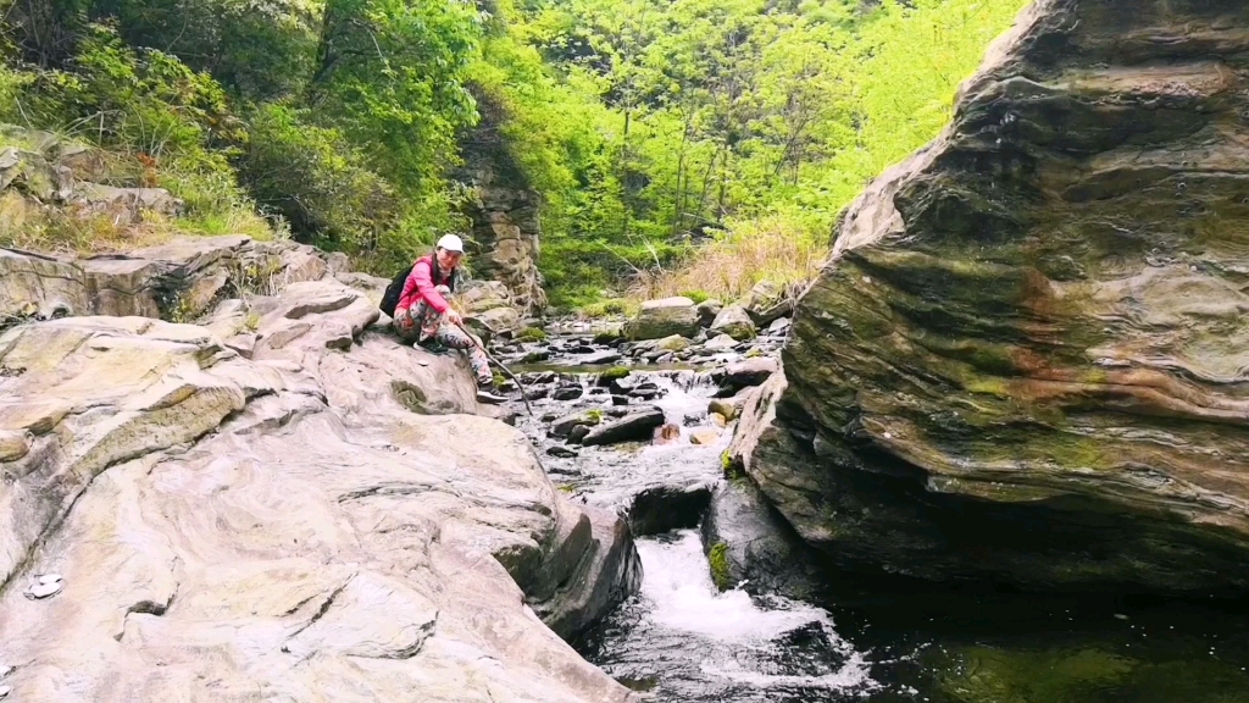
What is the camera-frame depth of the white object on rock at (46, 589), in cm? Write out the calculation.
Edges: (26, 592), (62, 588)
Actual span across the line of sight: about 15.4 cm
Span in pixels = sqrt((62 - 26)^2 + (592 - 588)^2) = 36 px
Focal length: about 810 px
Depth = focal length * actual span / span in pixels = 810 * 15.4 / 36 = 346.5 cm
